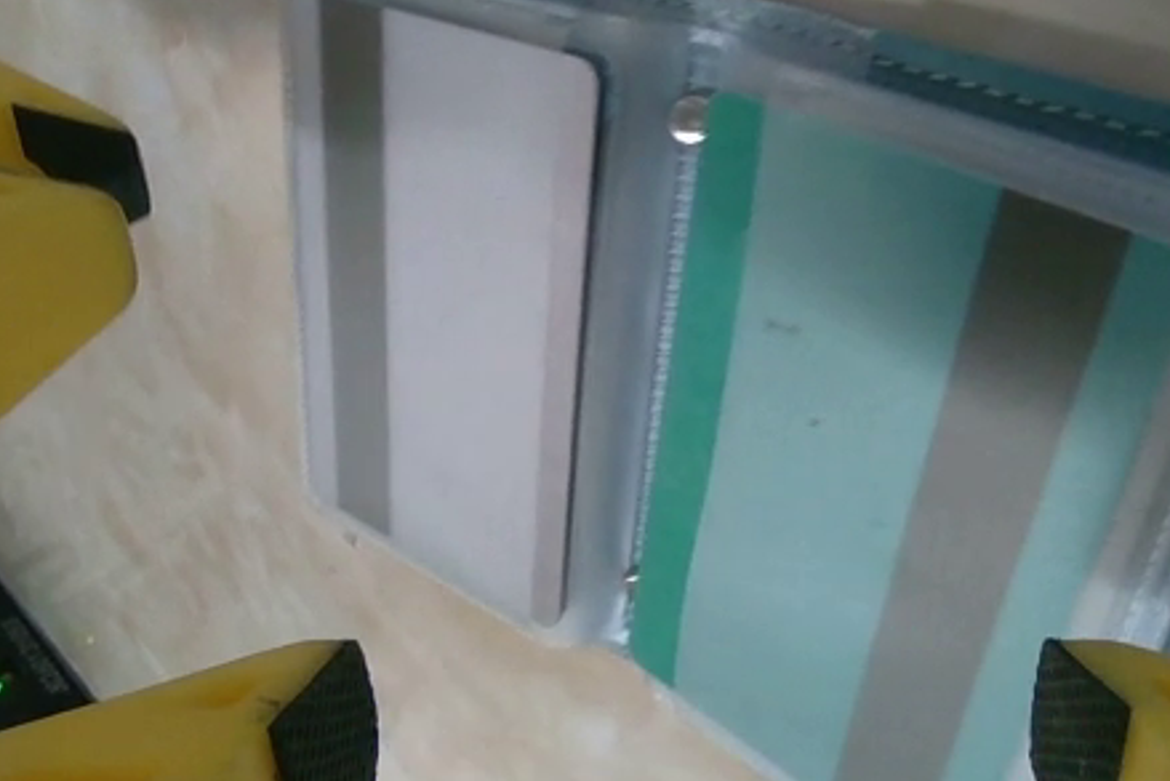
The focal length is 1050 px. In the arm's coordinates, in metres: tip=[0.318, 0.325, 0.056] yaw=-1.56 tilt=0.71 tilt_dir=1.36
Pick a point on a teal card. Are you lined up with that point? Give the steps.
Teal card: pixel (912, 446)
Going straight down, the gripper lands at: (888, 545)
Offset right in the picture ~ 0.002 m
Offset up in the picture ~ 0.013 m
Picture right, in the arm's axes = (cos(yaw), sin(yaw)) = (cos(-1.56), sin(-1.56)) = (0.011, -1.000)
Picture up, in the arm's axes = (-sin(yaw), cos(yaw)) = (1.000, 0.011)
Move = offset right * picture right + offset up * picture up = 0.002 * (0.011, -1.000) + 0.013 * (1.000, 0.011) = (0.013, -0.002) m
Goal = tip + move = (0.318, 0.325) + (0.013, -0.002) = (0.331, 0.323) m
Length of the move = sqrt(0.013**2 + (-0.002)**2) = 0.013 m
Lined up (within 0.02 m)? 0.013 < 0.02, so yes
